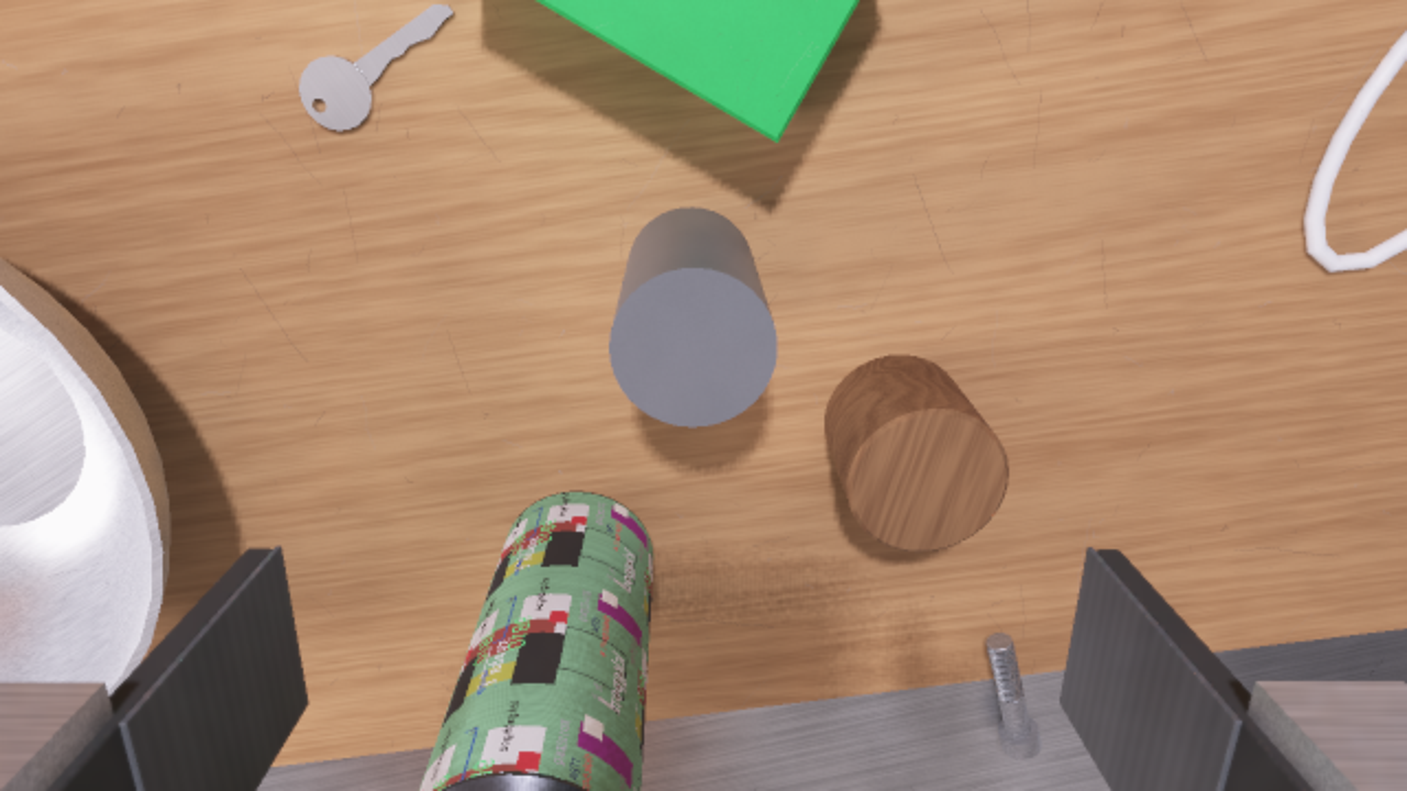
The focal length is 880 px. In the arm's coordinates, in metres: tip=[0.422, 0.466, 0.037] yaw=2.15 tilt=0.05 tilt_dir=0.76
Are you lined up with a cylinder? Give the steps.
Cylinder: at (691, 321)
Spot straight below the gripper: (684, 348)
Gap right in the picture ≈ 0.001 m
Gap up in the picture ≈ 0.008 m
Picture right, in the arm's axes = (cos(yaw), sin(yaw)) = (cos(2.15), sin(2.15)) = (-0.547, 0.837)
Picture up, in the arm's axes = (-sin(yaw), cos(yaw)) = (-0.837, -0.547)
Move = gap right * picture right + gap up * picture up = 0.001 * (-0.547, 0.837) + 0.008 * (-0.837, -0.547) = (-0.007, -0.004) m
Goal = tip + move = (0.422, 0.466) + (-0.007, -0.004) = (0.415, 0.462) m
Length of the move = sqrt((-0.007)^2 + (-0.004)^2) = 0.008 m
Lined up (within 0.02 m)? 0.008 < 0.02, so yes
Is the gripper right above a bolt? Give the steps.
Bolt: at (1012, 702)
Spot straight below the gripper: (684, 348)
Gap right in the picture ≈ 0.125 m
Gap up in the picture ≈ -0.164 m
Picture right, in the arm's axes = (cos(yaw), sin(yaw)) = (cos(2.15), sin(2.15)) = (-0.547, 0.837)
Picture up, in the arm's axes = (-sin(yaw), cos(yaw)) = (-0.837, -0.547)
Move = gap right * picture right + gap up * picture up = 0.125 * (-0.547, 0.837) + (-0.164) * (-0.837, -0.547) = (0.069, 0.194) m
Goal = tip + move = (0.422, 0.466) + (0.069, 0.194) = (0.491, 0.660) m
Length of the move = sqrt(0.069^2 + 0.194^2) = 0.206 m
Lined up (within 0.02 m)? 0.206 >= 0.02, so no
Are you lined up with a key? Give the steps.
Key: at (359, 78)
Spot straight below the gripper: (684, 348)
Gap right in the picture ≈ -0.094 m
Gap up in the picture ≈ 0.058 m
Picture right, in the arm's axes = (cos(yaw), sin(yaw)) = (cos(2.15), sin(2.15)) = (-0.547, 0.837)
Picture up, in the arm's axes = (-sin(yaw), cos(yaw)) = (-0.837, -0.547)
Move = gap right * picture right + gap up * picture up = -0.094 * (-0.547, 0.837) + 0.058 * (-0.837, -0.547) = (0.003, -0.110) m
Goal = tip + move = (0.422, 0.466) + (0.003, -0.110) = (0.425, 0.356) m
Length of the move = sqrt(0.003^2 + (-0.110)^2) = 0.110 m
Lined up (within 0.02 m)? 0.110 >= 0.02, so no
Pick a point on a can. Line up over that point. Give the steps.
Can: at (555, 658)
Spot straight below the gripper: (684, 348)
Gap right in the picture ≈ -0.033 m
Gap up in the picture ≈ -0.078 m
Picture right, in the arm's axes = (cos(yaw), sin(yaw)) = (cos(2.15), sin(2.15)) = (-0.547, 0.837)
Picture up, in the arm's axes = (-sin(yaw), cos(yaw)) = (-0.837, -0.547)
Move = gap right * picture right + gap up * picture up = -0.033 * (-0.547, 0.837) + (-0.078) * (-0.837, -0.547) = (0.083, 0.015) m
Goal = tip + move = (0.422, 0.466) + (0.083, 0.015) = (0.505, 0.481) m
Length of the move = sqrt(0.083^2 + 0.015^2) = 0.084 m
Already lined up (within 0.02 m)? 0.084 >= 0.02, so no
